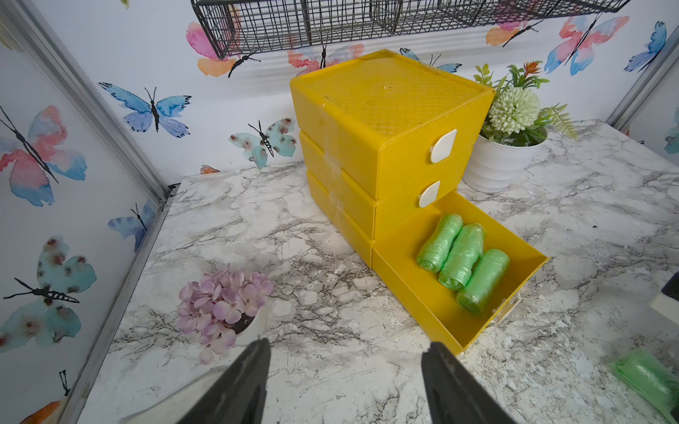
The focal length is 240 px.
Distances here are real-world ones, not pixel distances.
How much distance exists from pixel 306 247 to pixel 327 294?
0.093 metres

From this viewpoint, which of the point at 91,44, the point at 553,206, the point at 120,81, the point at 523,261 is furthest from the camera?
the point at 553,206

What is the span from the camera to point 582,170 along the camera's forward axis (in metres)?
0.524

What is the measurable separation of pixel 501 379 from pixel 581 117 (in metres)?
0.693

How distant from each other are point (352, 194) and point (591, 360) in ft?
1.199

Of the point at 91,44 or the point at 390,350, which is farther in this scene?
the point at 91,44

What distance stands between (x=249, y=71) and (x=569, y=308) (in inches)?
25.04

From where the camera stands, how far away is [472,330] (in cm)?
32.8

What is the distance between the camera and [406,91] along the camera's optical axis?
29.9 cm

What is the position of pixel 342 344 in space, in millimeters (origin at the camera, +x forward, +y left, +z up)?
(328, 1, -166)

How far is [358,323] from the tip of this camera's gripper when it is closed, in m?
0.268

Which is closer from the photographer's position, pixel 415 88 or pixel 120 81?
pixel 415 88

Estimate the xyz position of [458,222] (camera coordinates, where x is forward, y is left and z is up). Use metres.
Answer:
(0.396, -0.193, -0.011)

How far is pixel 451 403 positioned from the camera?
7.0 centimetres

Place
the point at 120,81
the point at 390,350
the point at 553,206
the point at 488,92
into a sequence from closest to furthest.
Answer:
the point at 488,92
the point at 390,350
the point at 120,81
the point at 553,206

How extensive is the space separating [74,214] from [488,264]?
666 millimetres

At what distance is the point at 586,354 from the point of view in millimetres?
307

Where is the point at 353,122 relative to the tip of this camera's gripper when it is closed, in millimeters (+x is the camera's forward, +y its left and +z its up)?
(162, -12, 145)

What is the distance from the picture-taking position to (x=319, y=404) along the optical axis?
288 millimetres

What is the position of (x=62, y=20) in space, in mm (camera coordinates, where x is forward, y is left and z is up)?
(345, 407, 266)

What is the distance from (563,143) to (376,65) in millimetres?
545

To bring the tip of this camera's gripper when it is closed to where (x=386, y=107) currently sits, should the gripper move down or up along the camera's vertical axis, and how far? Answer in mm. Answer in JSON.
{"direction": "up", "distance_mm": 168}

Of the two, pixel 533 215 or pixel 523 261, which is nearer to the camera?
pixel 523 261

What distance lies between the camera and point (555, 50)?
49.6 cm

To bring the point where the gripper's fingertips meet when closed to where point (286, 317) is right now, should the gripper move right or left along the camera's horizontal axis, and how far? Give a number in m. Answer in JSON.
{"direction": "left", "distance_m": 0.084}

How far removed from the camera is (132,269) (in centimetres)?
47.3

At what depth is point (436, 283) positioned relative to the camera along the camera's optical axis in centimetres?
37.4
